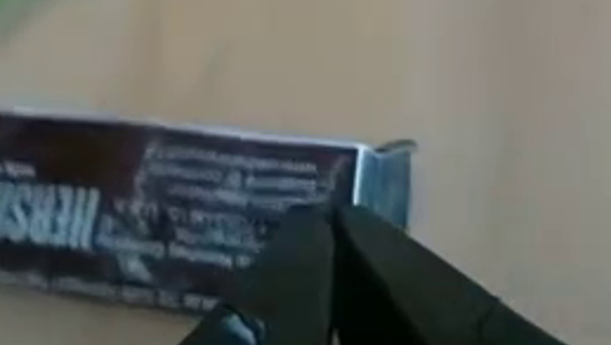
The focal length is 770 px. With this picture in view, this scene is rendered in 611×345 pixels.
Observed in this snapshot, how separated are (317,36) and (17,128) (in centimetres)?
5.4

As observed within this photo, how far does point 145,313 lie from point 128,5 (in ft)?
0.192

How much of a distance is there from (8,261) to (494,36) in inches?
3.51

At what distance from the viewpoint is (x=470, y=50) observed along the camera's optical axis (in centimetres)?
13.5

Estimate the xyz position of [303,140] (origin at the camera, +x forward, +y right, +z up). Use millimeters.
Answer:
(119, -1, 5)

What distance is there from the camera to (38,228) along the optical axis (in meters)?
0.118

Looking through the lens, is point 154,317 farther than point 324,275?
Yes

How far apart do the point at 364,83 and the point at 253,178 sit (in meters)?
0.029

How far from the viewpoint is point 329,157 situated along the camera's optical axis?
0.118m

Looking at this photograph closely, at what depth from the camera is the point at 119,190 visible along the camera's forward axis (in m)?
0.119

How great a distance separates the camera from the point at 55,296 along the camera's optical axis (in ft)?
0.397

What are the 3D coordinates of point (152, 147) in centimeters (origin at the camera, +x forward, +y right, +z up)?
(12.1, -2.4, 0.4)

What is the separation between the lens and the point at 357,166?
0.117 meters

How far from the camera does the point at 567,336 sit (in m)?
0.117

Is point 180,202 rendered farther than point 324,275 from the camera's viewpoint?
Yes

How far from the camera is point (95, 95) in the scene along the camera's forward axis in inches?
5.39

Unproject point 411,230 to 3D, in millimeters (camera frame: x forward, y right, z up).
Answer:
(124, 17, -9)

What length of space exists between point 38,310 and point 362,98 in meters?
0.064

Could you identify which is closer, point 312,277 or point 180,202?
point 312,277

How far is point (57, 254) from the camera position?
116mm
